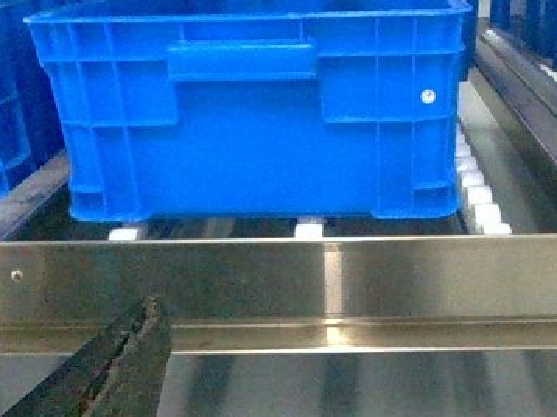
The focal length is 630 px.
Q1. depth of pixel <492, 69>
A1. 83.9 cm

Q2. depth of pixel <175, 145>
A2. 48.1 cm

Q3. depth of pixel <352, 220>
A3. 50.3 cm

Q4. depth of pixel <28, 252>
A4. 46.9 cm

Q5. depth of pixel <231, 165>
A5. 48.4 cm

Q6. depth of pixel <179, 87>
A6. 45.6 cm

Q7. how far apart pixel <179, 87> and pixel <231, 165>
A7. 7.0 cm

